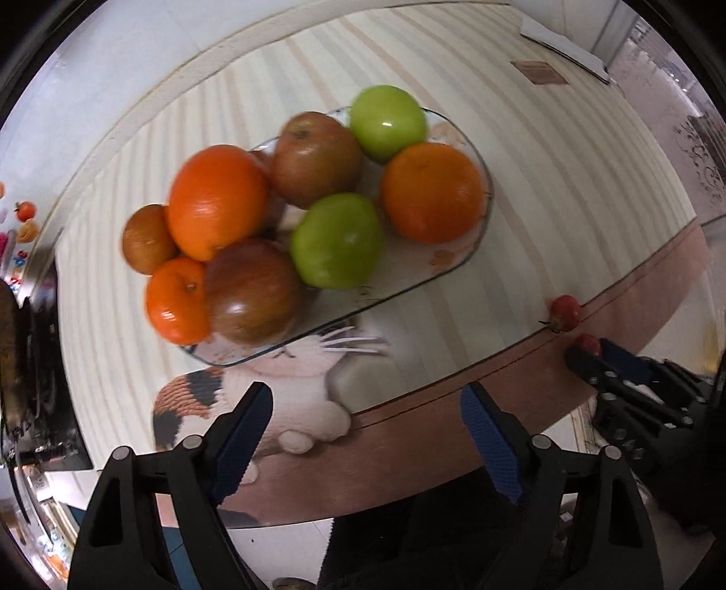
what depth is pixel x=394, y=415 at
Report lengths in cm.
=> 18.3
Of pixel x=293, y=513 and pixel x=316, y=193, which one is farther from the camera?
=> pixel x=293, y=513
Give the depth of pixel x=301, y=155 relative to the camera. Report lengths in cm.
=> 13.9
